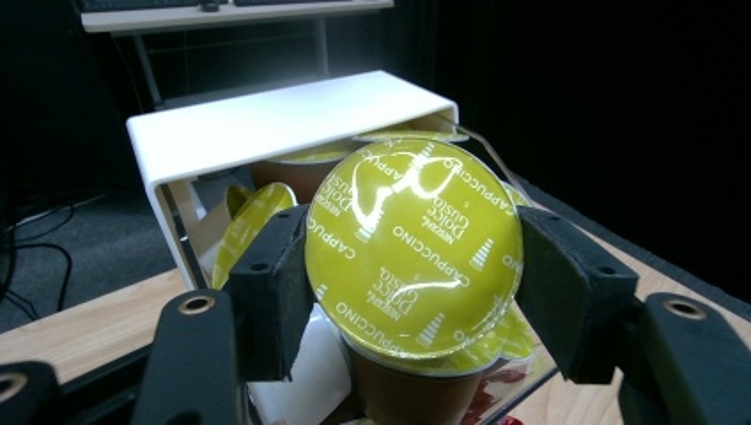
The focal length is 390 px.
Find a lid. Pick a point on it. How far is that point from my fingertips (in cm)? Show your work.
Where the fingertips would meet: pixel (408, 238), depth: about 11.4 cm
Lid: pixel (413, 241), depth: about 8.8 cm
Ahead = object depth - fingertip depth = 8.8 - 11.4 = -2.6 cm
Right of the fingertips: about -0.1 cm
Down from the fingertips: about -0.1 cm
Total distance = sqrt(ahead^2 + right^2 + down^2) = sqrt((-2.6)^2 + (-0.1)^2 + (-0.1)^2) = 2.6 cm
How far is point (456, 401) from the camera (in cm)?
11.4
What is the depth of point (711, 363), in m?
0.052
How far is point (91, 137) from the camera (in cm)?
131.2
